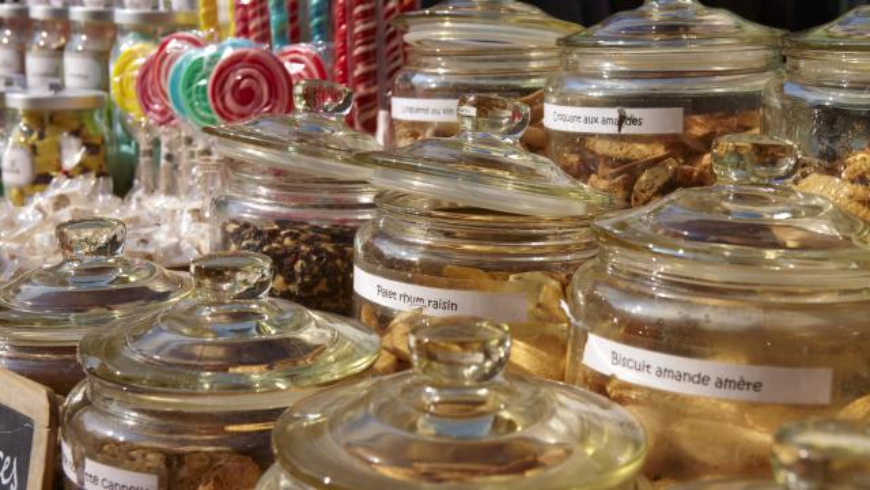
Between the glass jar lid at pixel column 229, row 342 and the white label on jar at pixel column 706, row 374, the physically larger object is the glass jar lid.
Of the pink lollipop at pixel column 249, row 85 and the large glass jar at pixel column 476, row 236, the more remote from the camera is the pink lollipop.
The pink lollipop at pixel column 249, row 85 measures 7 cm across.
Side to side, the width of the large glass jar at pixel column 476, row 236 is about 15 cm.
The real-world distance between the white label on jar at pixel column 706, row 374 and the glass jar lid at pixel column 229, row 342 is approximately 23 cm.
